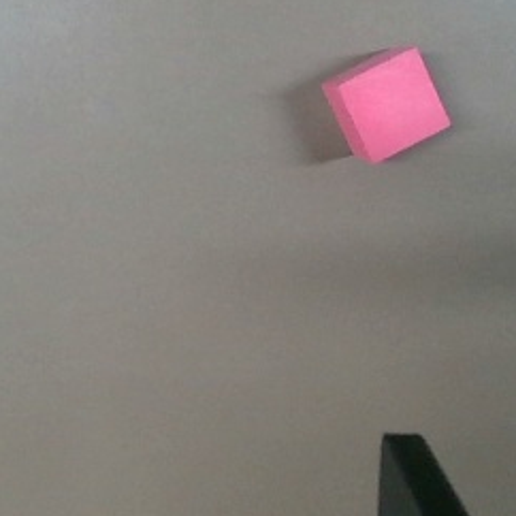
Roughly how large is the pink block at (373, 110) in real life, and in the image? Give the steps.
True span ≈ 6.6 cm
Opposite edges: (341, 127), (431, 82)
Span in the image = √((431 − 341)² + (127 − 82)²) = 101 px
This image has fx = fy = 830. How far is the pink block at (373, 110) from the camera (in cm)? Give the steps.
Distance = focal length × true span / span in the image = 830 × 6.6 / 101 = 54.2 cm
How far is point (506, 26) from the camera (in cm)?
60.7
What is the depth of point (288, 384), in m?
0.639
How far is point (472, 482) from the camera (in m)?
0.652
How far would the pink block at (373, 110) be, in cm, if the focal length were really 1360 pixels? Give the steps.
Distance = focal length × true span / span in the image = 1360 × 6.6 / 101 = 88.9 cm
